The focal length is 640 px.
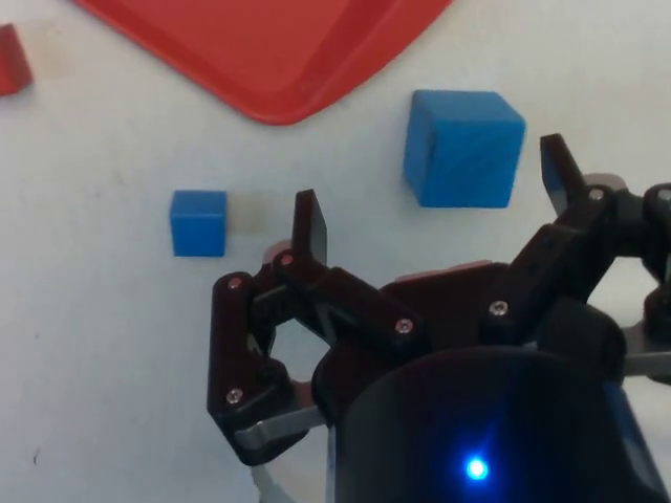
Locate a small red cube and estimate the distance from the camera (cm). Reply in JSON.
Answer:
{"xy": [12, 60], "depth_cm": 31.1}

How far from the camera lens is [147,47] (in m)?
0.32

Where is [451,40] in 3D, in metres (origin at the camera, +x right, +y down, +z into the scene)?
(0.061, -0.119, 0.343)

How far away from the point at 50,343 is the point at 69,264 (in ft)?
0.21

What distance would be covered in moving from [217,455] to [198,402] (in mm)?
55

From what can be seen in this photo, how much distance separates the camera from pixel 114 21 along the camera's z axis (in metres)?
0.31

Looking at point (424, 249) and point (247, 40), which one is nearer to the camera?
point (247, 40)

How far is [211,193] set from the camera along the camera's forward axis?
14.64 inches

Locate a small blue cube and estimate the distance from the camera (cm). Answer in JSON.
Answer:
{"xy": [199, 222], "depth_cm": 35.3}

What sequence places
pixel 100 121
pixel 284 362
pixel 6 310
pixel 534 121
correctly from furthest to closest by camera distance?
pixel 284 362 → pixel 6 310 → pixel 534 121 → pixel 100 121

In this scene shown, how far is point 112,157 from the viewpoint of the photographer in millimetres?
358

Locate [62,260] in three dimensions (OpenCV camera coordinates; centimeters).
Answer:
(-16.6, -0.1, 38.8)

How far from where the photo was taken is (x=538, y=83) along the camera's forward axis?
1.183 ft

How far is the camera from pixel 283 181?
37.6cm

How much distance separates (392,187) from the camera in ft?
1.26

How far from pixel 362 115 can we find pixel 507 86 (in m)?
0.08

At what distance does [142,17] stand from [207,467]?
332 mm

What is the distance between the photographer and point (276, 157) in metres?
0.37

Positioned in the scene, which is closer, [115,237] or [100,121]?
[100,121]
